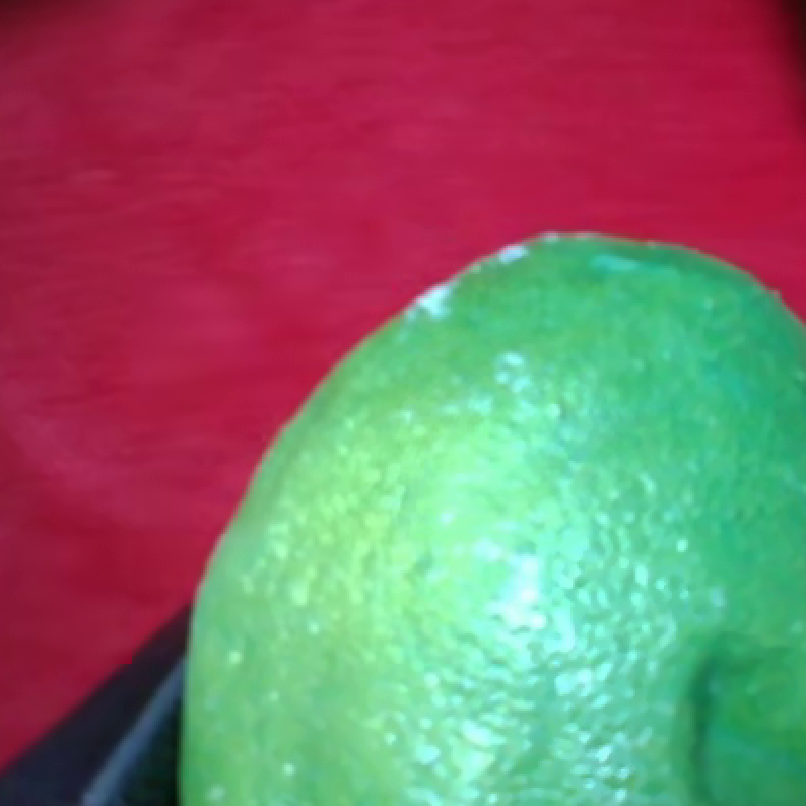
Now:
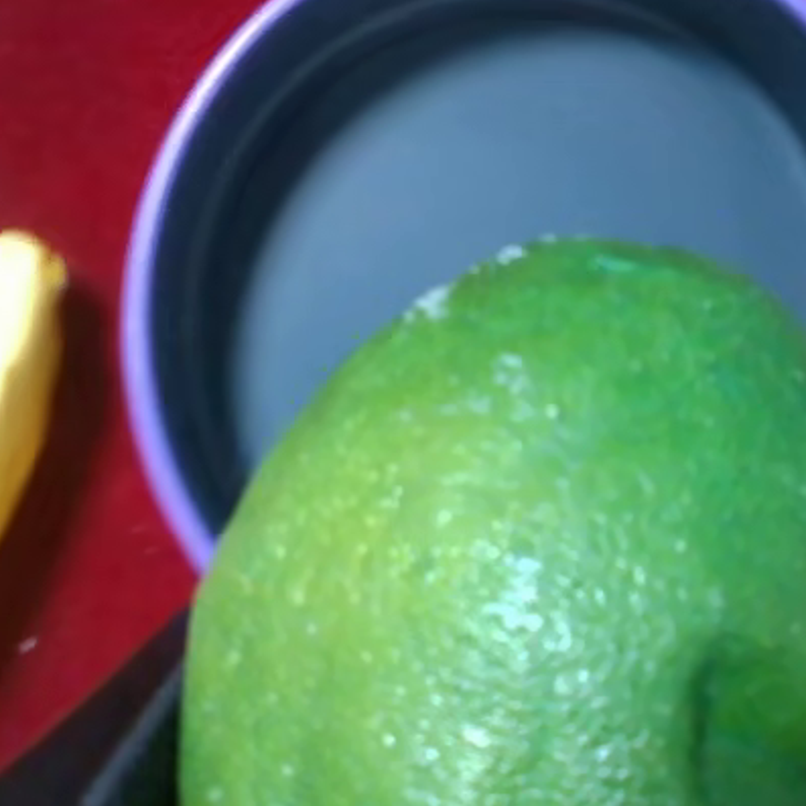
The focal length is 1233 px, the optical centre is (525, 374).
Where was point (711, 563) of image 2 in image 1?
moved
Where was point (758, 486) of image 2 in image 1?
moved
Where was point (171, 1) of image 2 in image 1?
out of view
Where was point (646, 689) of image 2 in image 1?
moved
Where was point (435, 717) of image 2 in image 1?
moved
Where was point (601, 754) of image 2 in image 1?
moved
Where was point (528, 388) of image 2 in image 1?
moved
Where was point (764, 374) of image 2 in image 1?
moved
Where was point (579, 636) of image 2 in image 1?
moved
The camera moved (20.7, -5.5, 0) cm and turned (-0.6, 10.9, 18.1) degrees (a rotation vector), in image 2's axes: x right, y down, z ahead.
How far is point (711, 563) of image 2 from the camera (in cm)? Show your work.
Same point in image 1: it moved, so can't triangulate
Depth ≈ 8.3 cm
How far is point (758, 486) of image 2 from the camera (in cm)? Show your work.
Same point in image 1: it moved, so can't triangulate
Depth ≈ 8.8 cm
